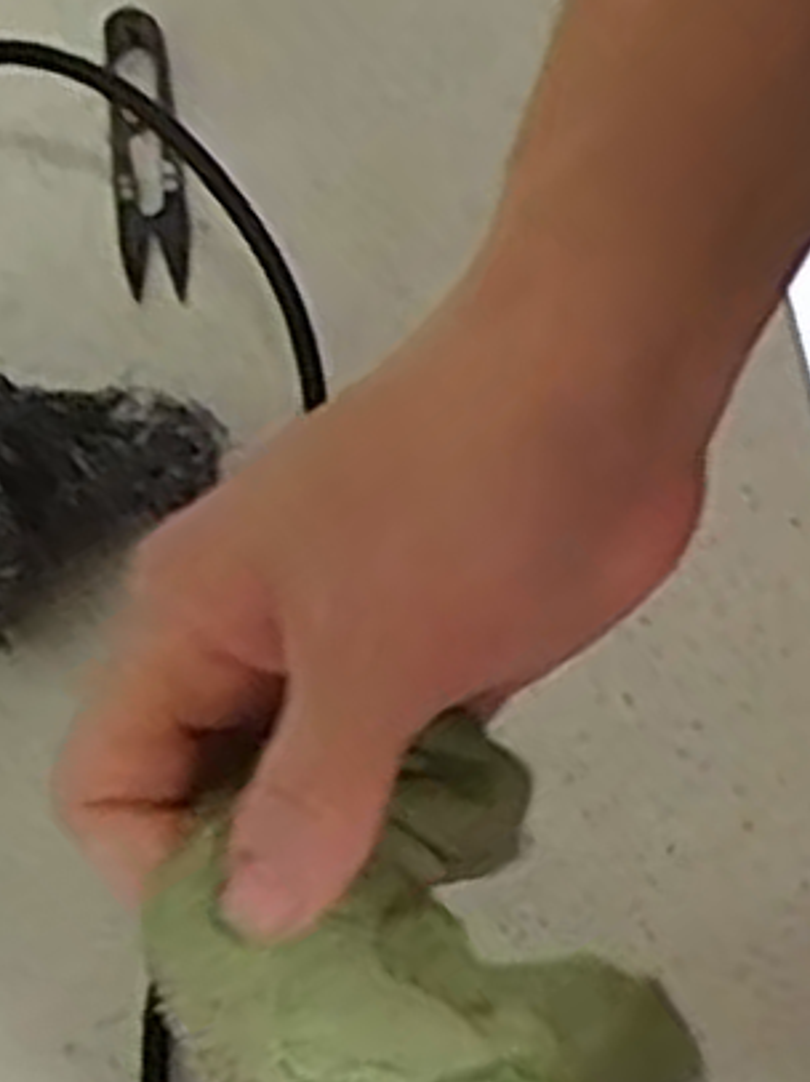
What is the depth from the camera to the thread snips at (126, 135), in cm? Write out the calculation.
Edges: (139, 9), (177, 299)
Actual span across the view: about 9.0 cm
Span in pixels = sqrt((177 - 139)^2 + (299 - 9)^2) = 292 px
Focal length: about 1760 px
Depth = focal length * actual span / span in pixels = 1760 * 9.0 / 292 = 54.2 cm
